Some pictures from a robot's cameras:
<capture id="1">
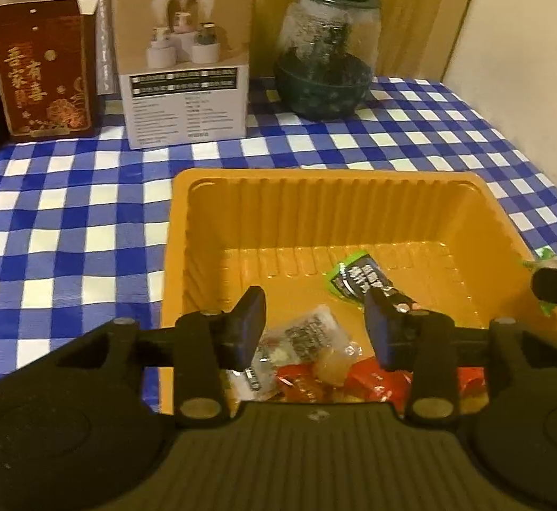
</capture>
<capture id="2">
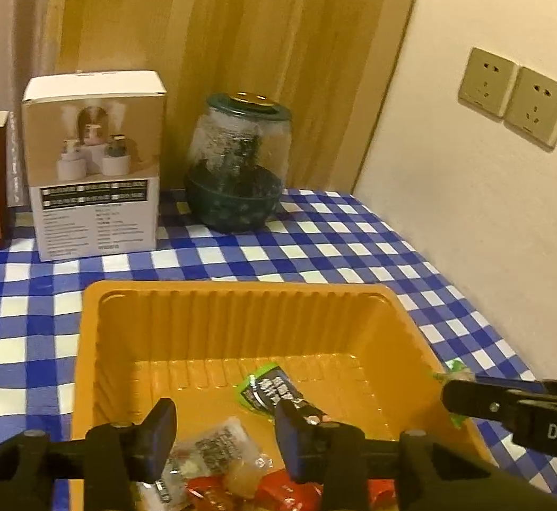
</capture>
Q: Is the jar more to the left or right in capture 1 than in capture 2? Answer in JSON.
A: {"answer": "right"}
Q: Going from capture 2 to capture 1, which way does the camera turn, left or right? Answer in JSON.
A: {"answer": "left"}
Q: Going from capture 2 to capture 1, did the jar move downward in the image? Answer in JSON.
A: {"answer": "no"}
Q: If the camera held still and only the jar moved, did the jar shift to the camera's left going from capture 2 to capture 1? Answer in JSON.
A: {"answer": "no"}
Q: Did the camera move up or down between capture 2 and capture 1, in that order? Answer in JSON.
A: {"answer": "down"}
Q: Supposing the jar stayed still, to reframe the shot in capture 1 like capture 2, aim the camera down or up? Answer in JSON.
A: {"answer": "up"}
